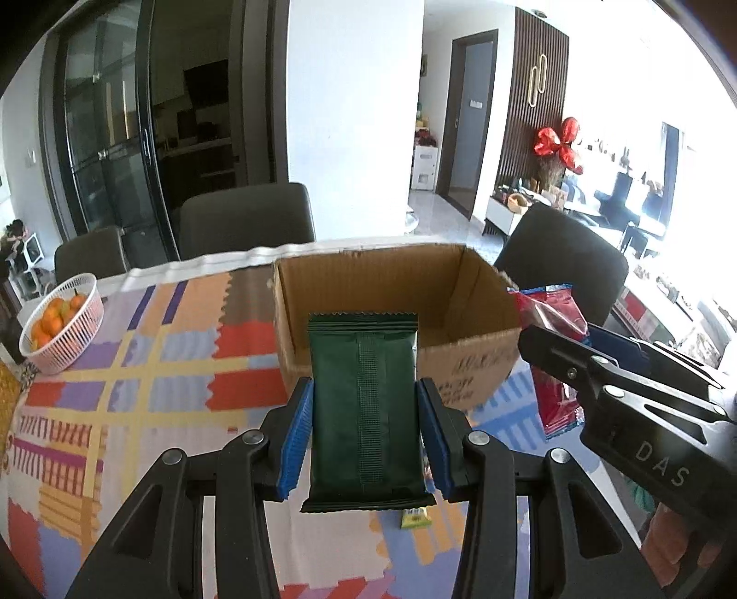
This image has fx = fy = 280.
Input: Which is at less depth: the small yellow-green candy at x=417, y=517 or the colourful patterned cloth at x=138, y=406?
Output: small yellow-green candy
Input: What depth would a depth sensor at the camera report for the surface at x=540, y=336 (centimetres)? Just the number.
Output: 11.3
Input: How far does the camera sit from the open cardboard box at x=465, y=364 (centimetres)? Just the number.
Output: 23.1
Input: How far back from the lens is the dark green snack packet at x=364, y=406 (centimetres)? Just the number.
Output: 11.2
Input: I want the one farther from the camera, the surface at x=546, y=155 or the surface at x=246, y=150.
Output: surface at x=546, y=155
